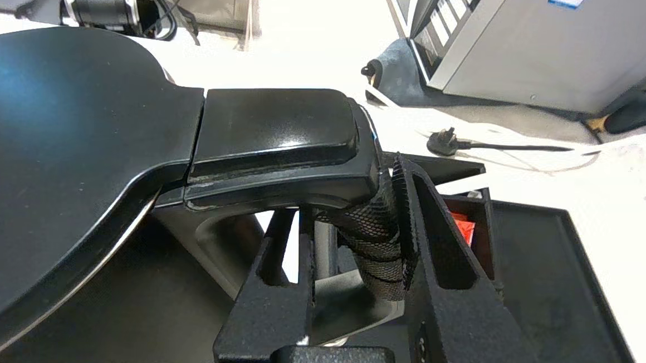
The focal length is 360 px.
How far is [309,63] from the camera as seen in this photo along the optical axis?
0.552 metres

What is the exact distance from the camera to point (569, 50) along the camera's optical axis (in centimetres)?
46.8

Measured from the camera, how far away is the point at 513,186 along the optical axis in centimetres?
49.2

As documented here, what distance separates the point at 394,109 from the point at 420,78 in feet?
0.226

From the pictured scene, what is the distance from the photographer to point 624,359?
1.235ft

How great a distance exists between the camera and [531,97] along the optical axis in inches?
22.04

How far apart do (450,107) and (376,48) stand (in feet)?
0.552

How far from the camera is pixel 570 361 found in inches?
14.42

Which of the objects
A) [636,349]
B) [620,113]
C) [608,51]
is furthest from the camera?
[620,113]

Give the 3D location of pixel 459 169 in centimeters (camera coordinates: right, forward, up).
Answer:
(13.9, 36.3, 1.2)

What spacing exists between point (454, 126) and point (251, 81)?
296 mm

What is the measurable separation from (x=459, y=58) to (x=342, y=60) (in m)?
0.183

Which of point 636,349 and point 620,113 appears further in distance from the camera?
point 620,113

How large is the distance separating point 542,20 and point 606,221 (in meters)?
0.304

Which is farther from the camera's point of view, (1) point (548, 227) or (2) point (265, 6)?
(2) point (265, 6)

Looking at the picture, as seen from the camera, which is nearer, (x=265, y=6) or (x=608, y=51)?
(x=608, y=51)

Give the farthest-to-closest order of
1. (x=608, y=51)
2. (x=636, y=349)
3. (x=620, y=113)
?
(x=620, y=113), (x=608, y=51), (x=636, y=349)

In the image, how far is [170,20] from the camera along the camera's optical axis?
1.352 m

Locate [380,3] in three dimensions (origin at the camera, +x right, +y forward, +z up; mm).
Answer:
(113, 708, 350)

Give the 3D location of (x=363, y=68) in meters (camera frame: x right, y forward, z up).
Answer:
(0.062, 0.550, 0.173)

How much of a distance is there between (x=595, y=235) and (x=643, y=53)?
26.3 centimetres

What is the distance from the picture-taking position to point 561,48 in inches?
18.30

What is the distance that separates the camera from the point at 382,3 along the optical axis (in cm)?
70.6
